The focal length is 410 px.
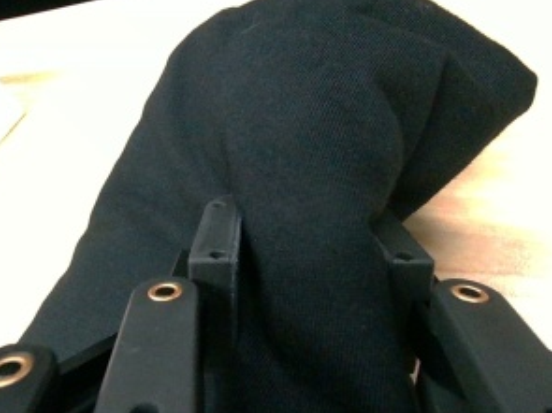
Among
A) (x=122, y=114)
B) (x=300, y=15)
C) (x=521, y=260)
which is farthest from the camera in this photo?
(x=122, y=114)

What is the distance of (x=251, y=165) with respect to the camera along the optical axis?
85mm

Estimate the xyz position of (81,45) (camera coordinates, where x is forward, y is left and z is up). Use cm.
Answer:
(37.4, 18.4, 15.2)

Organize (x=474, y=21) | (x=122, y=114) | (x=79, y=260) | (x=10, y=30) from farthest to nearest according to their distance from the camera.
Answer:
(x=10, y=30) > (x=122, y=114) > (x=474, y=21) > (x=79, y=260)

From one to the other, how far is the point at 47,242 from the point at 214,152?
15.6 centimetres

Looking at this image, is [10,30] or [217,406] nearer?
[217,406]

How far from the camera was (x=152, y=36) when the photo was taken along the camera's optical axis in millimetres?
331

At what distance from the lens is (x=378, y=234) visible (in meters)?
0.09

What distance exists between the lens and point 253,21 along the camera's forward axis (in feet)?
0.35

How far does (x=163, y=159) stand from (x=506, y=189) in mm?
121

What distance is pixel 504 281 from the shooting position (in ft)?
0.42

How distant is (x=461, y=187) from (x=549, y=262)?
3.8 cm

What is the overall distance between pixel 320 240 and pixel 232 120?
3.3 centimetres

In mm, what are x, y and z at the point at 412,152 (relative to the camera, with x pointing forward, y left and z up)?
(99, -32, 13)

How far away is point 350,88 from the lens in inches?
3.34

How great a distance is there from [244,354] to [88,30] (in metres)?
0.41

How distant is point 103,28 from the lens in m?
0.38

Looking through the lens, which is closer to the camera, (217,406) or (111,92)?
(217,406)

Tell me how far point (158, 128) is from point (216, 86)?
5.3 cm

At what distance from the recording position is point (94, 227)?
16.1cm

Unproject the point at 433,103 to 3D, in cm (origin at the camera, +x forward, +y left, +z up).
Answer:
(9.4, -3.5, 2.3)

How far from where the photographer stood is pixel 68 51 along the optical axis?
0.38 meters

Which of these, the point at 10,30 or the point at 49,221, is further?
the point at 10,30
